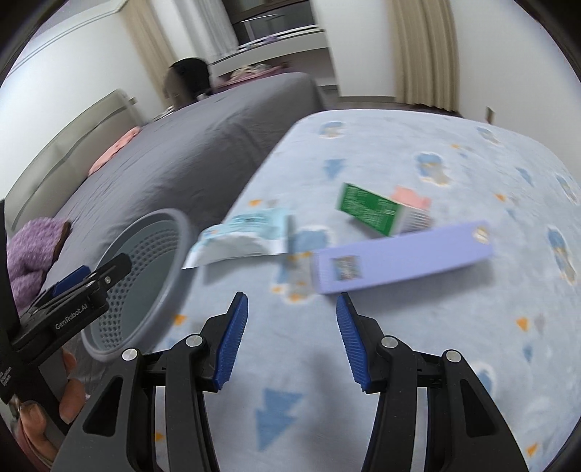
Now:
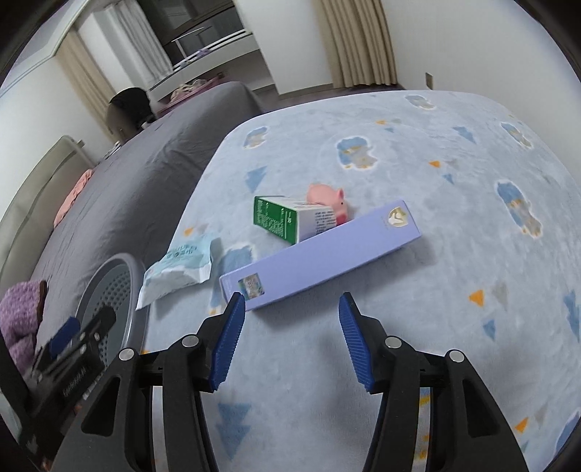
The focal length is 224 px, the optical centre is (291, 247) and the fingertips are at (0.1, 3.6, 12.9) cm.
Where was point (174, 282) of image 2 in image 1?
[239, 248]
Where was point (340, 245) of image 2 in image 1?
[434, 247]
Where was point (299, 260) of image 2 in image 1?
[396, 252]
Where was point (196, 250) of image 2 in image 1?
[269, 221]
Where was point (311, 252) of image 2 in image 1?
[410, 247]
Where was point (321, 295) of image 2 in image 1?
[397, 292]
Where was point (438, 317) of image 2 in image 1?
[492, 334]
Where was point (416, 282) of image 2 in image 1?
[478, 298]
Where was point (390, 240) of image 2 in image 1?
[472, 253]
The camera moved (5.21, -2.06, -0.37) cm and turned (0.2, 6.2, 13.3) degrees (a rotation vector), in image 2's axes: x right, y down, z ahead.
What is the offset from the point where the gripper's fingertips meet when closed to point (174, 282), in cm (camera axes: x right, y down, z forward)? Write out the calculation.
In image 1: (239, 248)
Lens distortion: too large to triangulate
Depth ≈ 21.4 cm
Right of the camera ≈ -12.6 cm
Down from the camera ≈ 3.7 cm
Offset = (right, down, depth) - fingertips = (-12.6, 3.7, 21.4) - (0.1, 3.6, 12.9) = (-12.7, 0.1, 8.5) cm
If I closed now, would that point be between the fingertips? no
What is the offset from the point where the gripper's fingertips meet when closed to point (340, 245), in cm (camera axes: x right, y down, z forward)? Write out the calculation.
In image 1: (434, 247)
Lens distortion: too large to triangulate
Depth ≈ 15.6 cm
Right of the camera = (x - centre x) * depth / focal length = (340 - 291) * 15.6 / 224 = 3.4 cm
Down from the camera = (y - centre y) * depth / focal length = (245 - 247) * 15.6 / 224 = -0.1 cm
Offset = (right, down, depth) - fingertips = (3.4, -0.1, 15.6) - (0.1, 3.6, 12.9) = (3.3, -3.7, 2.7) cm
If I closed now, would that point be between the fingertips? no
